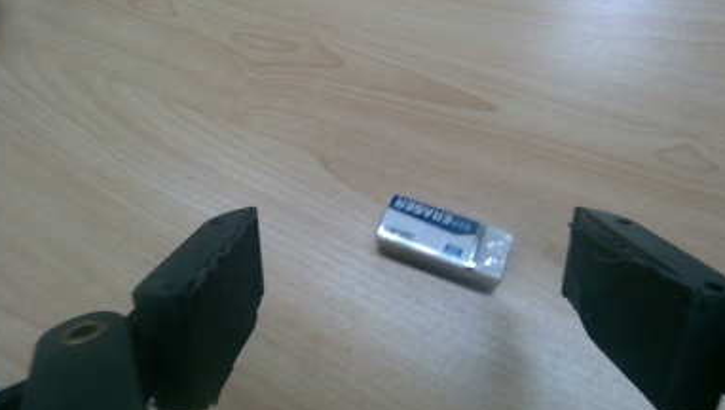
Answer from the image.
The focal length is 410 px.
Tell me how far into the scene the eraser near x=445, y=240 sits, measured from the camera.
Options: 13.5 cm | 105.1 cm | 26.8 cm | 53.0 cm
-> 13.5 cm
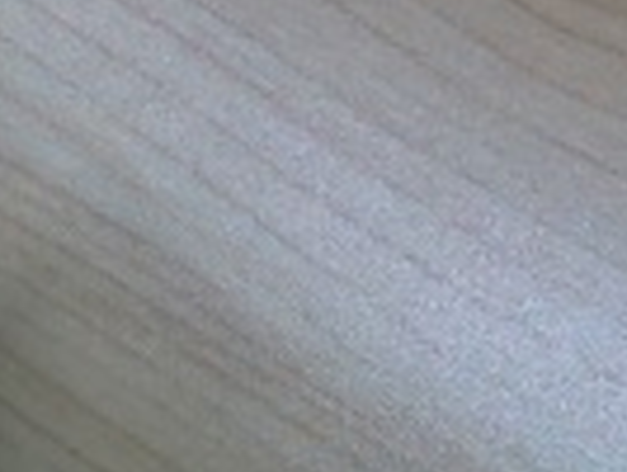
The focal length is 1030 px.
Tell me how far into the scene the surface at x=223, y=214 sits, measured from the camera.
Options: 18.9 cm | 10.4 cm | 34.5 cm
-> 10.4 cm
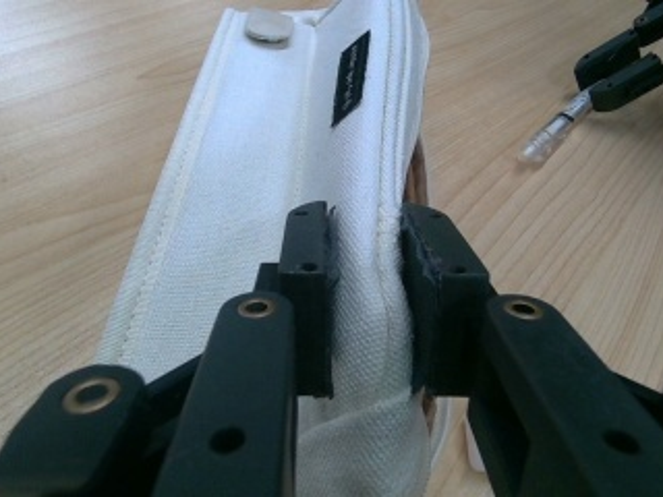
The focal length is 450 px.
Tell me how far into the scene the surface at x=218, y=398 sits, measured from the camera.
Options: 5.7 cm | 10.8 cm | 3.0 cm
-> 5.7 cm
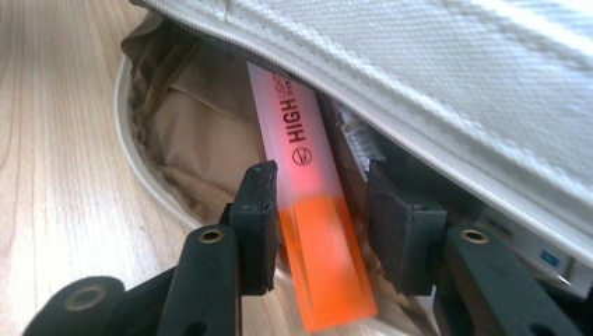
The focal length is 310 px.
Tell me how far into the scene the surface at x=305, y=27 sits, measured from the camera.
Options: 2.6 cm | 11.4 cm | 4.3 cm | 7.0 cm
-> 7.0 cm
